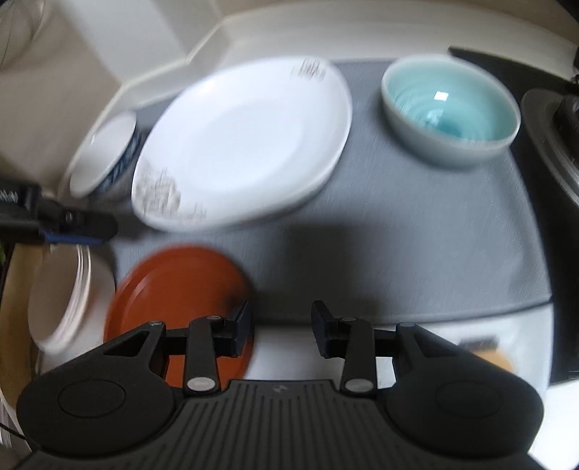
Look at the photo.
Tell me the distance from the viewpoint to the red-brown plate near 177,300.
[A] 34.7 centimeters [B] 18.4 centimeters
B
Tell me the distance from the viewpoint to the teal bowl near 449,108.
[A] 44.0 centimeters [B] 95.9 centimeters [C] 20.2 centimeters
C
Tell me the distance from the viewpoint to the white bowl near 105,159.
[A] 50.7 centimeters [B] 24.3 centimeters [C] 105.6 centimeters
B
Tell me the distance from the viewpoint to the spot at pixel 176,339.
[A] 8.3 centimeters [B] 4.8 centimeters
A
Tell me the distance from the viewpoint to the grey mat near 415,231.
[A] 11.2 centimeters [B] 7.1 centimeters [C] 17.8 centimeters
C
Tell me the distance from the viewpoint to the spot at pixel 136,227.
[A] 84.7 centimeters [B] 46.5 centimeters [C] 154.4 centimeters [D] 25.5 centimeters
D
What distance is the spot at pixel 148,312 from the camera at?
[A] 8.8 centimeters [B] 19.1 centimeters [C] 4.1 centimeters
B
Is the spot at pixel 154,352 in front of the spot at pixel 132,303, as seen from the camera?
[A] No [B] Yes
B
